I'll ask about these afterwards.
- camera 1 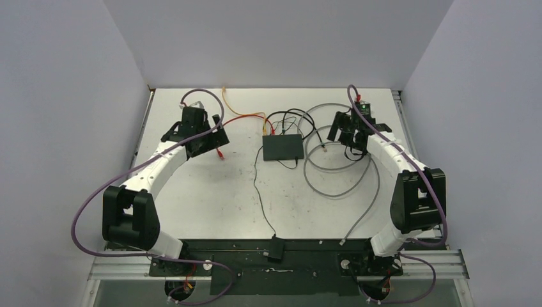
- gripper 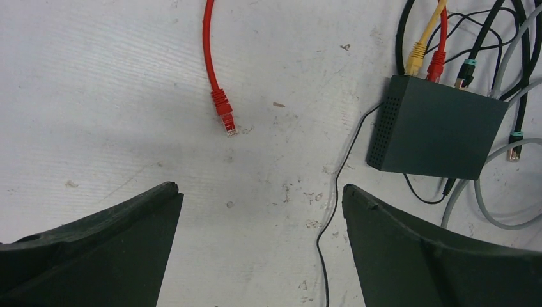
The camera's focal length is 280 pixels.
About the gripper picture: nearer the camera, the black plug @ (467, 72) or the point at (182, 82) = the point at (182, 82)
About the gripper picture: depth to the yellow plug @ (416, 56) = 27 centimeters
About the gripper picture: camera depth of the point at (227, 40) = 24 centimeters
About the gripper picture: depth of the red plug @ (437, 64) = 29 centimeters
